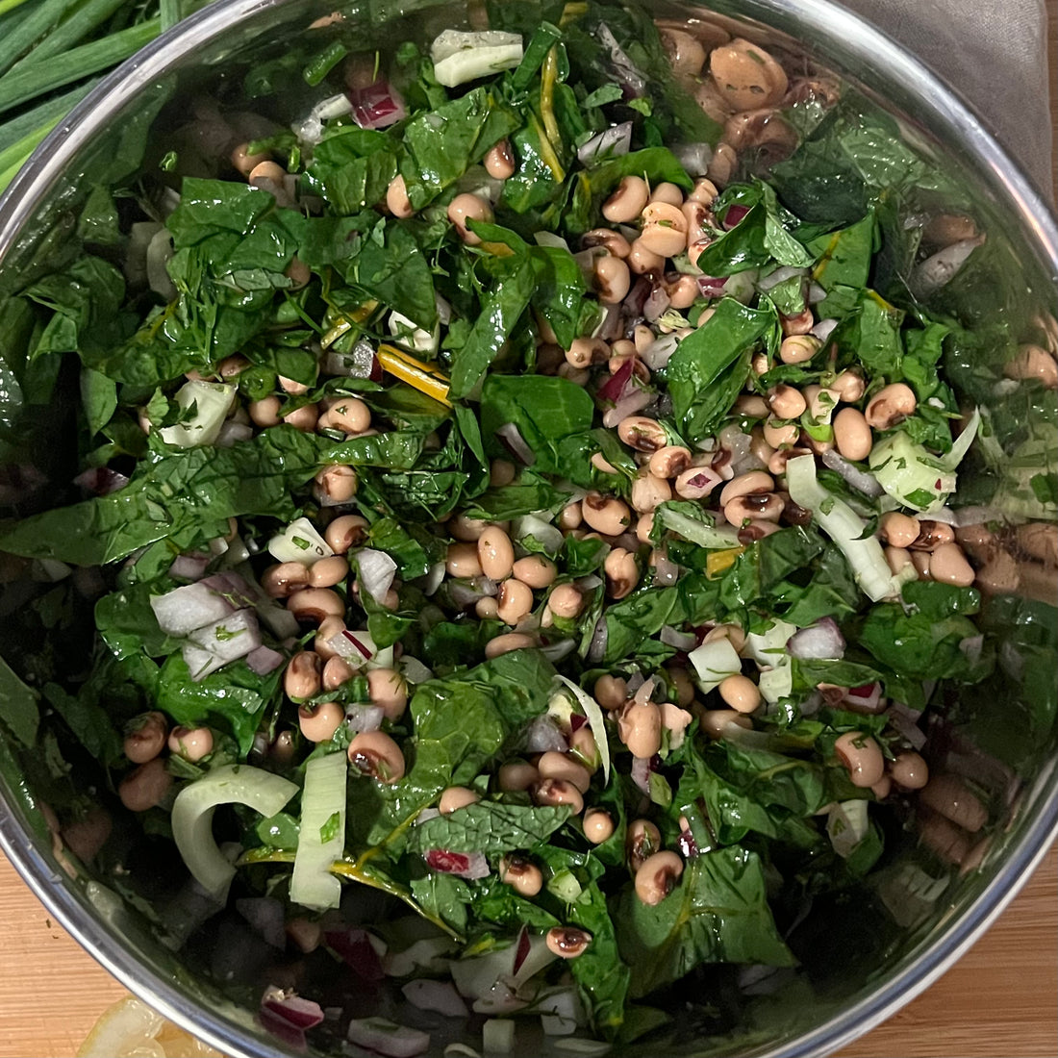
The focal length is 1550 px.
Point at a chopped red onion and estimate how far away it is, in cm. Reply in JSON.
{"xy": [457, 864], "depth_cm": 31.4}
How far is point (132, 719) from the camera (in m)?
0.32
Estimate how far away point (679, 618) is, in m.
0.33
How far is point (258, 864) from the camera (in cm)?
32.1
